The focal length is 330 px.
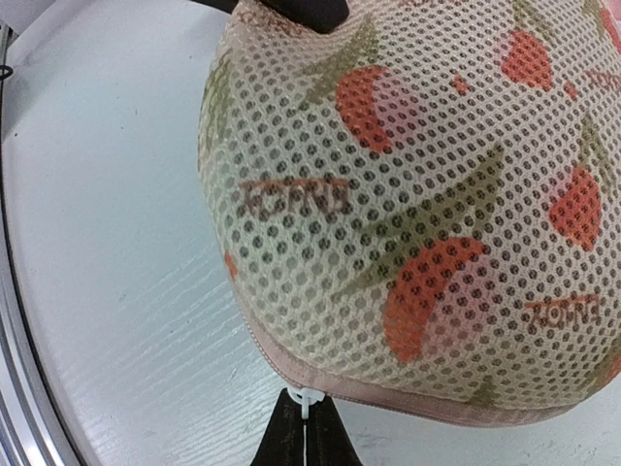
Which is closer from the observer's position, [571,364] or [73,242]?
[571,364]

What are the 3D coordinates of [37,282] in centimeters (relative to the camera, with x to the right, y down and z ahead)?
(-16.1, 2.9, 15.6)

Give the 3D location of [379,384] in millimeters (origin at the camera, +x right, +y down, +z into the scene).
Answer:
(18, 36, 73)

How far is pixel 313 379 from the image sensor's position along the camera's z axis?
0.248 feet

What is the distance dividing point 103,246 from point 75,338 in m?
0.053

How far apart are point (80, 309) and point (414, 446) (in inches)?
6.74

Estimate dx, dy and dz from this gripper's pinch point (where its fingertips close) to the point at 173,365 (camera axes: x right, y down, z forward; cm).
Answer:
(-5.8, 0.6, 3.7)

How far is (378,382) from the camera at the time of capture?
2.85 inches

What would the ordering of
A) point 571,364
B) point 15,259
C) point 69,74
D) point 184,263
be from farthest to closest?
point 69,74, point 15,259, point 184,263, point 571,364

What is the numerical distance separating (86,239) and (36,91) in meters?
0.173

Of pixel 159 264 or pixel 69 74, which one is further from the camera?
pixel 69 74

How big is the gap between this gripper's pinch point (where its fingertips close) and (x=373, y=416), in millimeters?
37

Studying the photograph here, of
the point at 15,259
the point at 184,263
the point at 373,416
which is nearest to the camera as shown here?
the point at 373,416

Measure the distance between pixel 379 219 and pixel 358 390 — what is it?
41 millimetres

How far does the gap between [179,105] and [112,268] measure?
0.301 feet

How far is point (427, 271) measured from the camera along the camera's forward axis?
72mm

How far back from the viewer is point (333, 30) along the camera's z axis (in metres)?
0.094

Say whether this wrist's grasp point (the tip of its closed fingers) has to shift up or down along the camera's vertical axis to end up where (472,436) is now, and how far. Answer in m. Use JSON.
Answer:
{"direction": "down", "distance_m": 0.028}

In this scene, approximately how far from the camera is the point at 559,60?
0.083 m

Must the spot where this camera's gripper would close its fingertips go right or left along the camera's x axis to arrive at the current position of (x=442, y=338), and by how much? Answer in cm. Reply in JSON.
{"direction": "right", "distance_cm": 3.1}

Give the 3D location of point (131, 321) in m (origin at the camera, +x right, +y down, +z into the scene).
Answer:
(-0.081, 0.041, 0.139)

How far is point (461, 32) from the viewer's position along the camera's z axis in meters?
0.094

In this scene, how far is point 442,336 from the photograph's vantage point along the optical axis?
70 mm

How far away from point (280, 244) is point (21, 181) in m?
0.227

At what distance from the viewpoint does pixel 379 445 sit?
0.359ft

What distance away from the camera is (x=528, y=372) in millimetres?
66
